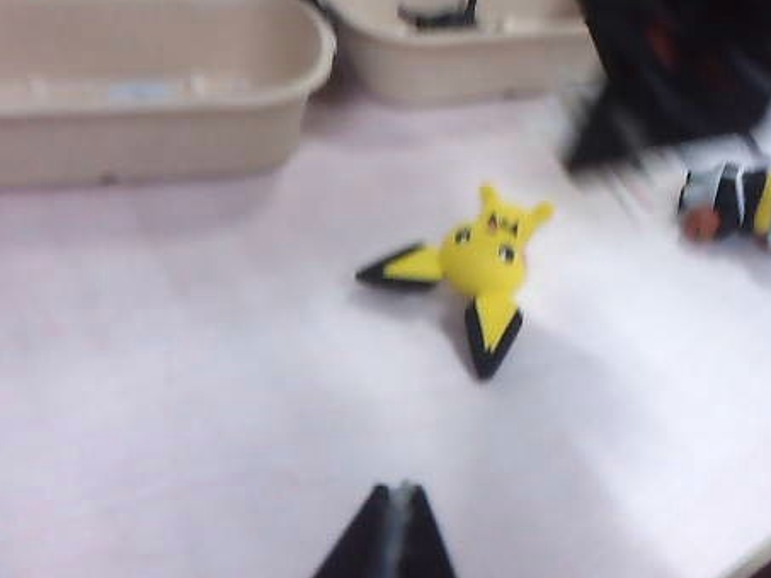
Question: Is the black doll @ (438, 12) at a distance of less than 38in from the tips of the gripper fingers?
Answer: yes

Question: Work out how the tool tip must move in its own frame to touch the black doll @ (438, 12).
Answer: left by 0.7in, down by 1.8in, forward by 15.6in

